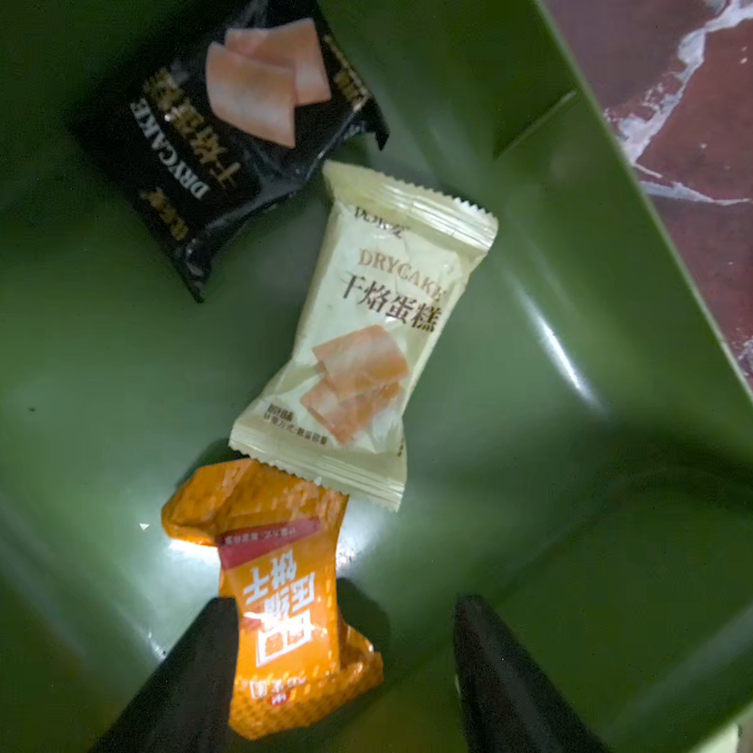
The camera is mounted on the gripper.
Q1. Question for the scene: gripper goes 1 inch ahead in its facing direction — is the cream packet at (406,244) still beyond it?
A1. Yes.

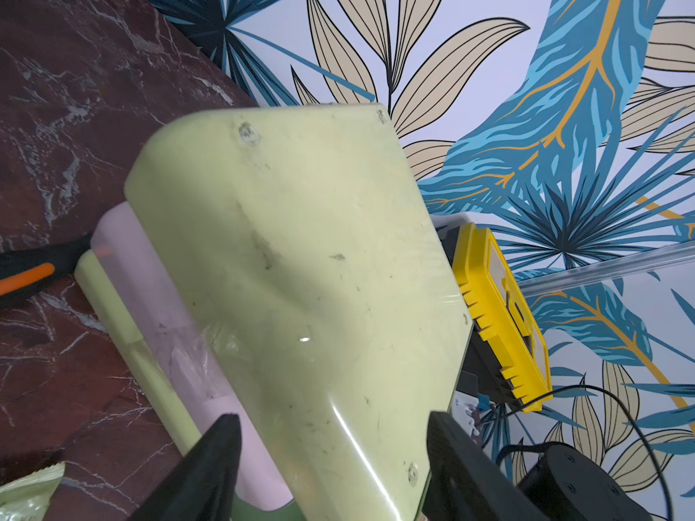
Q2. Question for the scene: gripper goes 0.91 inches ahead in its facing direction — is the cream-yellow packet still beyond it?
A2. Yes.

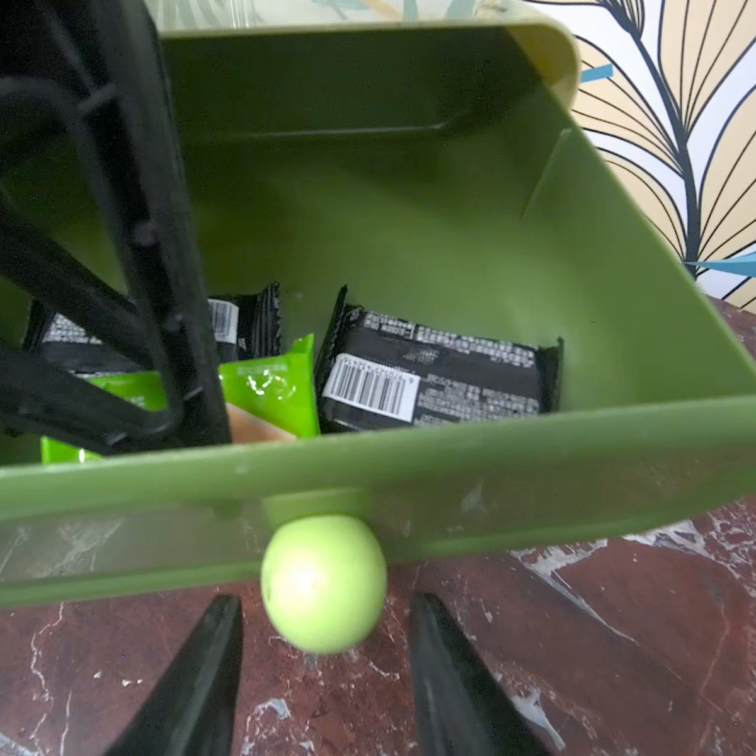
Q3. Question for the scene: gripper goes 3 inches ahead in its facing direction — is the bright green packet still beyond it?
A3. No.

